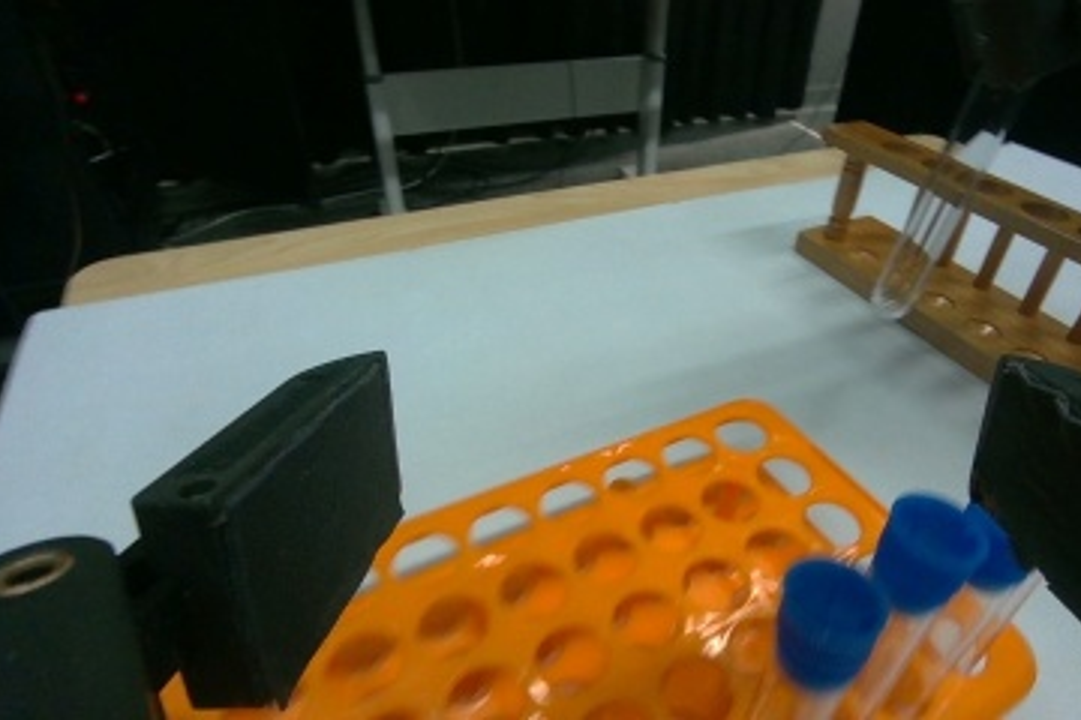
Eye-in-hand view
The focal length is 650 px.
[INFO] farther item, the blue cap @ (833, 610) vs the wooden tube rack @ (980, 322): the wooden tube rack
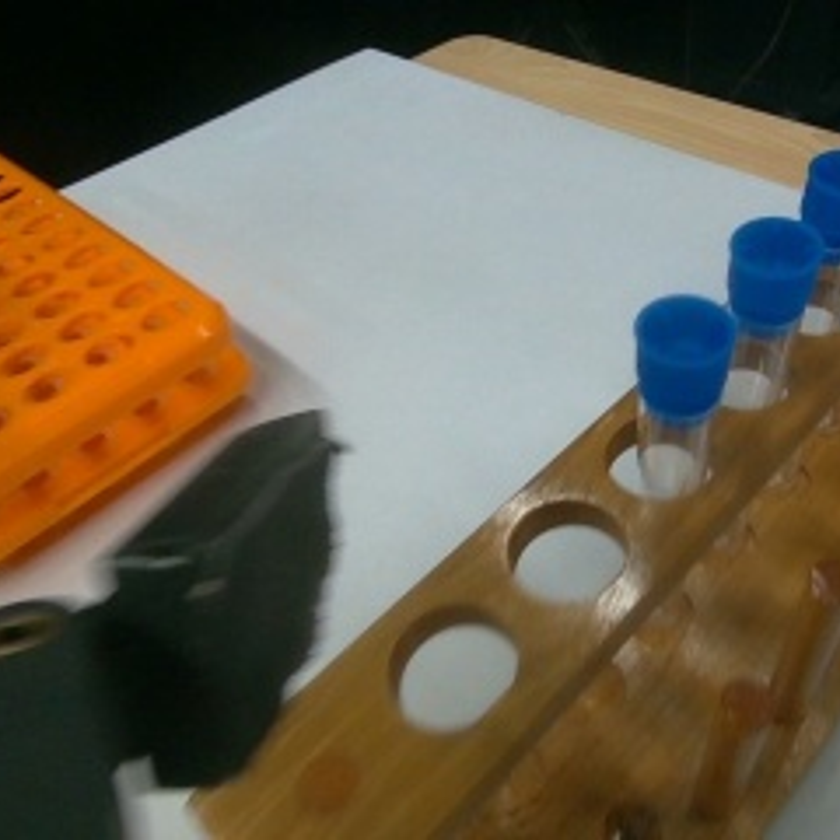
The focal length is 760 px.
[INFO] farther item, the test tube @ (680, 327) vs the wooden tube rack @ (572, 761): the wooden tube rack
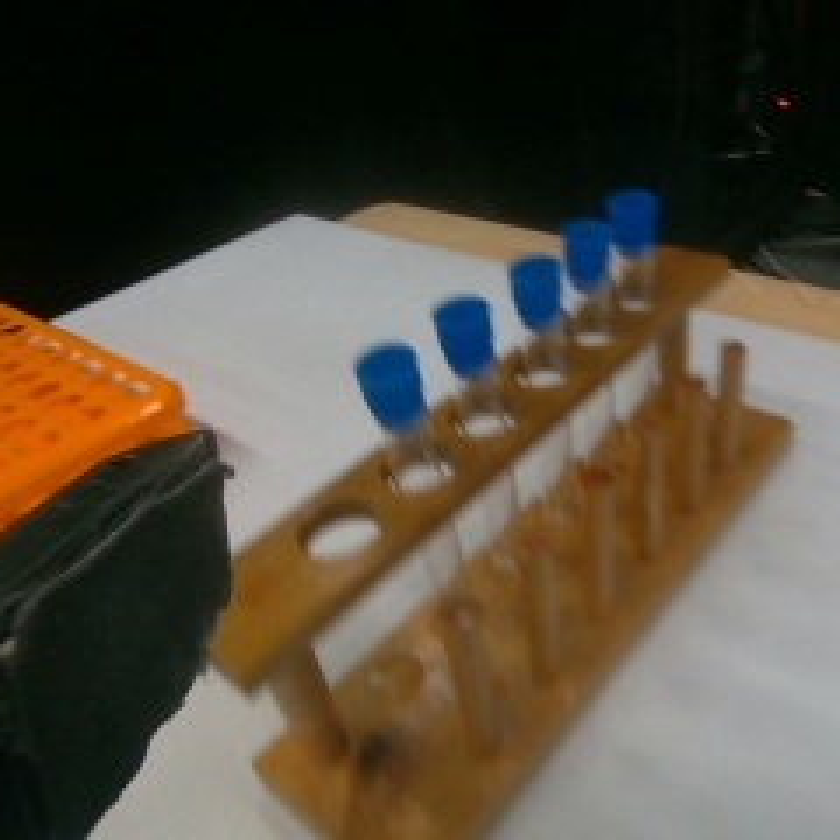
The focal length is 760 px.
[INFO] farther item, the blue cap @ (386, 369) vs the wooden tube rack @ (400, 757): the wooden tube rack
